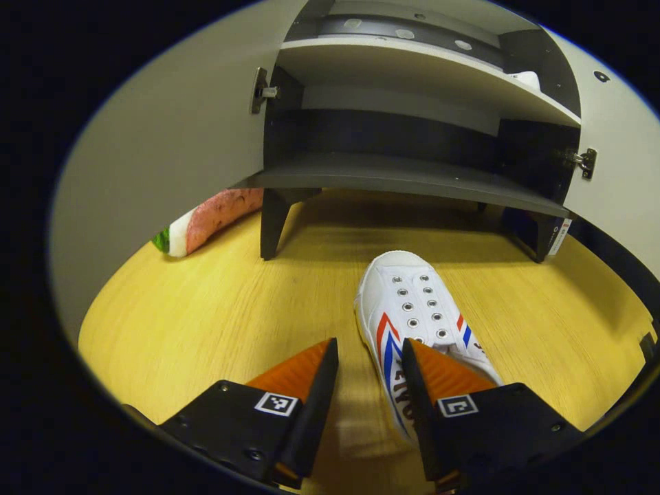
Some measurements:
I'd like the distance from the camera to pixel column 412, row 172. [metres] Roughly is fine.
Approximately 0.25 m.

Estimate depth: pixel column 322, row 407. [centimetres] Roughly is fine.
Approximately 8 cm.

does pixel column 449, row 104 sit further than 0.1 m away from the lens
Yes.

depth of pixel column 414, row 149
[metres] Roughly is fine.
Approximately 0.41 m.

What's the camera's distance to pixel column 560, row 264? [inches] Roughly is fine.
Approximately 10 in.

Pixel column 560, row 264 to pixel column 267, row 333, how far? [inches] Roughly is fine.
Approximately 20 in.

